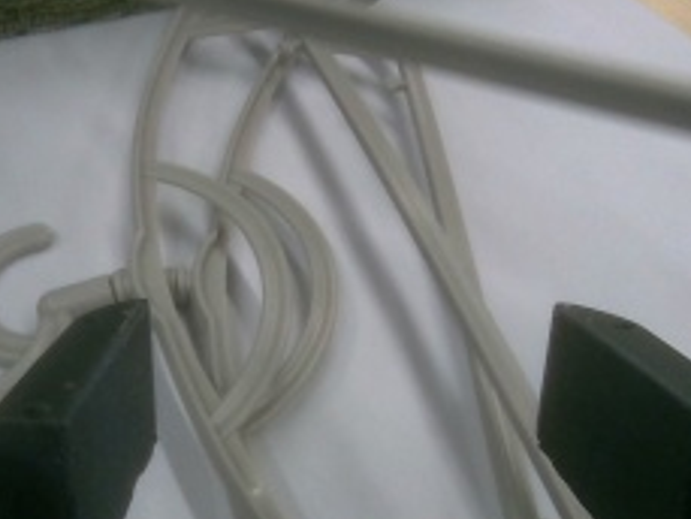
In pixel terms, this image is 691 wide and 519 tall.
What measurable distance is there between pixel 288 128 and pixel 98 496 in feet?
0.832

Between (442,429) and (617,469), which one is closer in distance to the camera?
(617,469)

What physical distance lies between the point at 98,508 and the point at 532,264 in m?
0.235

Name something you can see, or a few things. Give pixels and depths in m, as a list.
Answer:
- tangled bars [254,345]: 0.221 m

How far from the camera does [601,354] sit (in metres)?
0.089

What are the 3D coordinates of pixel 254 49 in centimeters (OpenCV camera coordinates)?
(-4.8, -10.9, 34.5)

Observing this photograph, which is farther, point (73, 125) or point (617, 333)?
point (73, 125)

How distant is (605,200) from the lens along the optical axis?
1.028 feet

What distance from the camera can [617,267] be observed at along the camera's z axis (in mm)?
286

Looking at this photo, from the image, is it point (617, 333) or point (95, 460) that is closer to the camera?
point (95, 460)

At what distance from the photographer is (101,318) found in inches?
3.47

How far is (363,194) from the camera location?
28.8 cm

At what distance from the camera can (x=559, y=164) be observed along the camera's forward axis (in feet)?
1.068

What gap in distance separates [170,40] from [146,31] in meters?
0.017

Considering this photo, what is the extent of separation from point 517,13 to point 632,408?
1.243ft

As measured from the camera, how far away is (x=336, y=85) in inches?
12.82

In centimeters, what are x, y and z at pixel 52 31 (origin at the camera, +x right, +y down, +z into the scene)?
(-14.8, -11.5, 32.6)

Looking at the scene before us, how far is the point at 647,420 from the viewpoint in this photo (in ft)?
0.264
